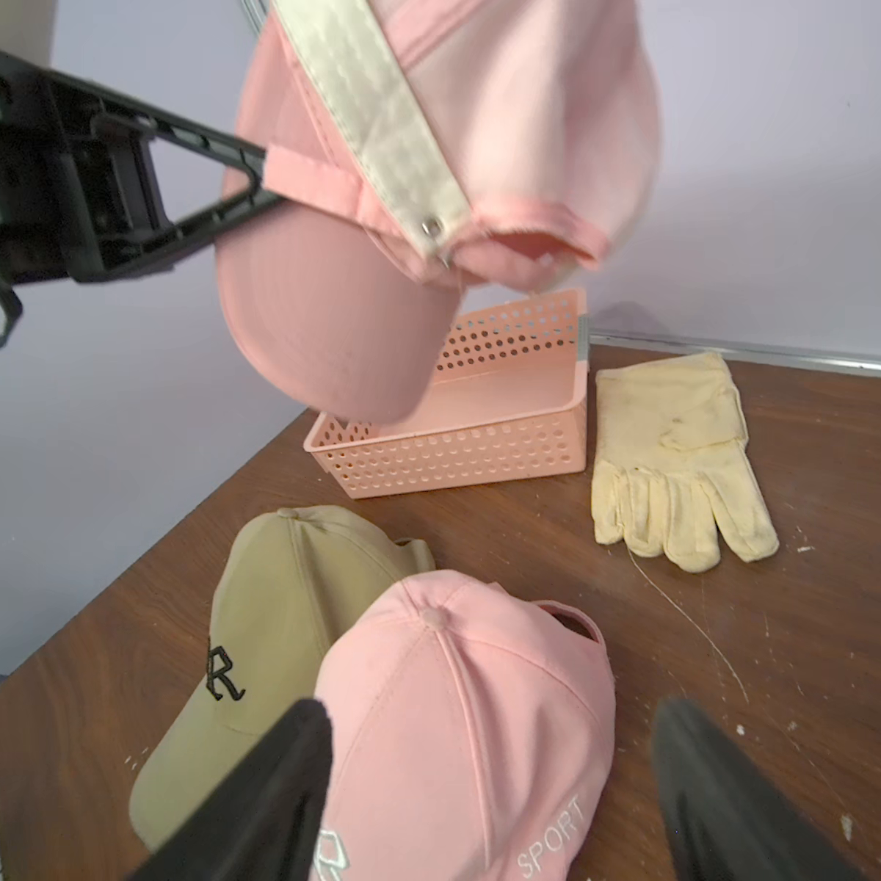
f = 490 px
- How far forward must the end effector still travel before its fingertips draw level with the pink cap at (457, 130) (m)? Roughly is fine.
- About 0.15 meters.
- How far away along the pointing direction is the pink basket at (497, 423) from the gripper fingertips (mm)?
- About 344 millimeters.
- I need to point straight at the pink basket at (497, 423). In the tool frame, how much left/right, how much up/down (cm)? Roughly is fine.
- Right by 2 centimeters and down by 10 centimeters.
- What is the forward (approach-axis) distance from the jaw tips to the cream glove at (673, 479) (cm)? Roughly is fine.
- About 31 centimeters.
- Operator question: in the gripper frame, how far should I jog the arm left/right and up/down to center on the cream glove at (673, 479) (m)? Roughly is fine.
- Right by 0.17 meters and down by 0.13 meters.
